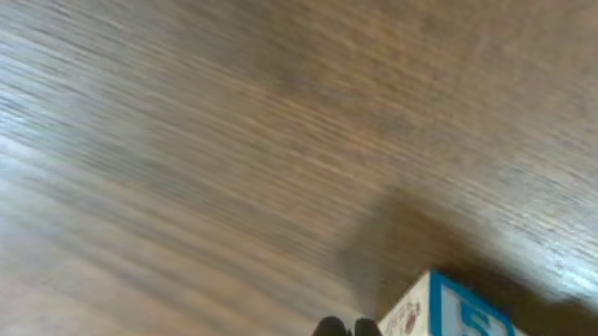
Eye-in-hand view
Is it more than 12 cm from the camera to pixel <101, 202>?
yep

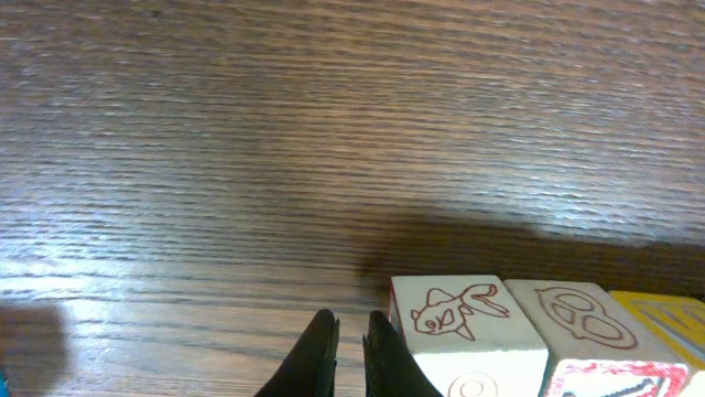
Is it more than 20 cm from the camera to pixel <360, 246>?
nope

